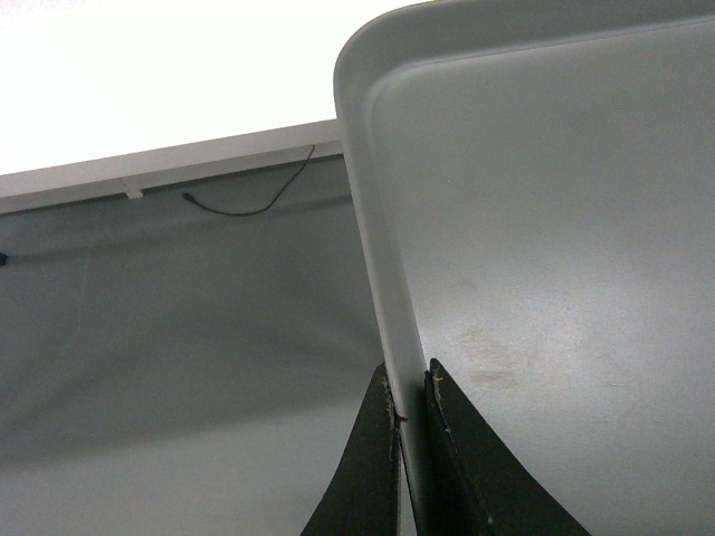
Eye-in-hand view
Question: Camera-to-surface at 601,154 range?
A) 62 millimeters B) 14 millimeters C) 30 millimeters D) 130 millimeters
Answer: D

Question: Depth reading at the surface at 446,159?
A) 248 millimeters B) 134 millimeters C) 458 millimeters
Answer: B

Question: The surface at 554,17 — depth?
A) 90 millimeters B) 236 millimeters C) 56 millimeters D) 146 millimeters
Answer: D

Question: How do the surface at 533,472 and the surface at 359,130 compare, which is closer to the camera?
A) the surface at 533,472 B) the surface at 359,130
Answer: A

